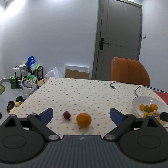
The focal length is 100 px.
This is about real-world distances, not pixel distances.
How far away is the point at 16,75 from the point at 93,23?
1851 millimetres

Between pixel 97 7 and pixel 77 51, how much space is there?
0.933 metres

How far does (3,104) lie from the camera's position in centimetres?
125.9

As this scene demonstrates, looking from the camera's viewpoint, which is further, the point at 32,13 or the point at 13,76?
the point at 13,76

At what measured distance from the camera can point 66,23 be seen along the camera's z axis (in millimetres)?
1479

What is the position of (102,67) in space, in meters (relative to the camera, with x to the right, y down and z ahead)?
(0.343, -0.303, 1.747)

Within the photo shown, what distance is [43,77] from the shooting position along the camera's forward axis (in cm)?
187.7

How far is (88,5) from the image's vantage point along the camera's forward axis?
132.8 cm

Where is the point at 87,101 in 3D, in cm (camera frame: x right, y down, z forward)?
(1.2, 7.1, 37.9)

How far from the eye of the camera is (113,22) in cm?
141.9

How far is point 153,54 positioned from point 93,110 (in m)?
1.422

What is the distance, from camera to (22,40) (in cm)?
160.9

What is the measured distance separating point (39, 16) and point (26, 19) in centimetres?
33.1

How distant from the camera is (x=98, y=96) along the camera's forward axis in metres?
0.424

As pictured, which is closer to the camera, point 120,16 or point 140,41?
point 120,16

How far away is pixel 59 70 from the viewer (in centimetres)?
181.0

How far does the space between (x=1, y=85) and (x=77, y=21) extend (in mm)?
2336

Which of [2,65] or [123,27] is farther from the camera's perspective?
[2,65]

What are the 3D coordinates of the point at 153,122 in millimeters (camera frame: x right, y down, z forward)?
(71, 38, 73)

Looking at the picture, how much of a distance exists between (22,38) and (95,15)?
155.9cm

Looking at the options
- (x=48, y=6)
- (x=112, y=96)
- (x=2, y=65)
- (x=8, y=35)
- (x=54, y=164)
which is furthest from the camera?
(x=2, y=65)

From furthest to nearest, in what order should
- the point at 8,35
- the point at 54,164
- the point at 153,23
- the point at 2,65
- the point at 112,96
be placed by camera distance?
1. the point at 2,65
2. the point at 8,35
3. the point at 153,23
4. the point at 112,96
5. the point at 54,164

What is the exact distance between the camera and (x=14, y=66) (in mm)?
1820
